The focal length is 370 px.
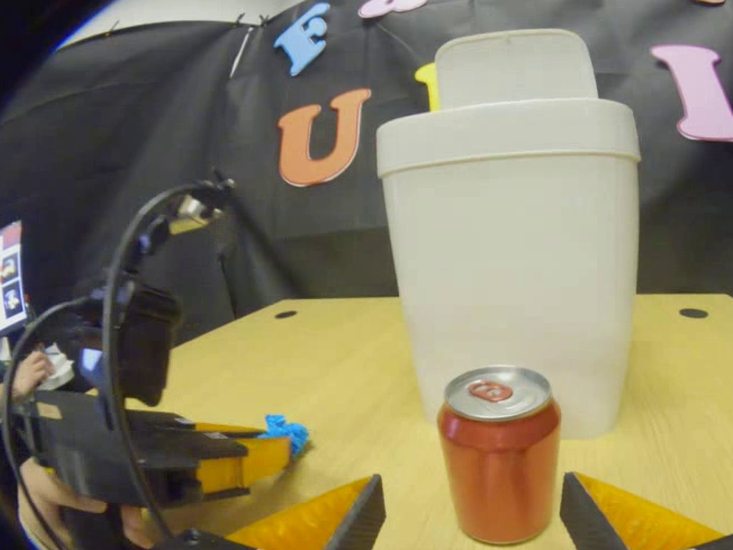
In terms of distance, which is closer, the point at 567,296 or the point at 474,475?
the point at 474,475

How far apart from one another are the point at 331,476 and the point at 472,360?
0.515 feet

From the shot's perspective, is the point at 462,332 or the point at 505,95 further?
the point at 505,95

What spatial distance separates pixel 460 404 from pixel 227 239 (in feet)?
3.578

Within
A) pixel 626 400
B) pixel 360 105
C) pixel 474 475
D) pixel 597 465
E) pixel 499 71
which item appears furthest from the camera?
pixel 360 105

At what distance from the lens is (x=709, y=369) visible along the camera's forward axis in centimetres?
24.6

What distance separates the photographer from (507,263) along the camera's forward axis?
0.755ft

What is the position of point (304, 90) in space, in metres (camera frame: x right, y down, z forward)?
(-0.232, -0.623, 0.944)

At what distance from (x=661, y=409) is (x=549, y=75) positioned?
43.2 cm

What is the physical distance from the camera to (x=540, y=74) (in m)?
0.332

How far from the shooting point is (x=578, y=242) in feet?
0.668

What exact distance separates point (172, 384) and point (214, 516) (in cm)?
37.1

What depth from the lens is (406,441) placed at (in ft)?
0.910

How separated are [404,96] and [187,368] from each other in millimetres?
804

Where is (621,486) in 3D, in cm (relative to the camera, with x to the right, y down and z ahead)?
(15.8, 15.7, 15.2)

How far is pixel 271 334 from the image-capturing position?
702 millimetres

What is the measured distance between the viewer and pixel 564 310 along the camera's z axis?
21.7 centimetres

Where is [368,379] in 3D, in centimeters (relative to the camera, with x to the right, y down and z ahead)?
(-0.2, 14.0, 41.9)

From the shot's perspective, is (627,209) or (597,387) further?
(597,387)

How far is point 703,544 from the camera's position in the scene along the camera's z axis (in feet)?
0.107

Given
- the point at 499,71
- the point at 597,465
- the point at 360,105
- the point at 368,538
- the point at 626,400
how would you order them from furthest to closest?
the point at 360,105 > the point at 499,71 > the point at 626,400 > the point at 597,465 > the point at 368,538

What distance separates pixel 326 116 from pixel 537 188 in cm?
85.2

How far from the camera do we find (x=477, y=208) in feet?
0.764
